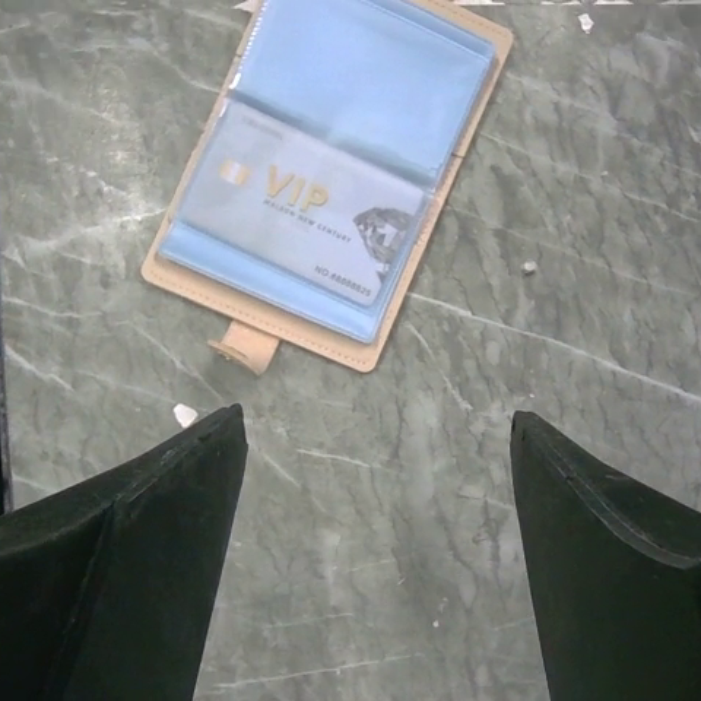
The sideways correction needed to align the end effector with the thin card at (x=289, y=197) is 4.0 centimetres to the left.
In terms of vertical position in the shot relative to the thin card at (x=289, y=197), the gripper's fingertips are further down.
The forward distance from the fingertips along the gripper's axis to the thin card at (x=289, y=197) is 13.4 centimetres.
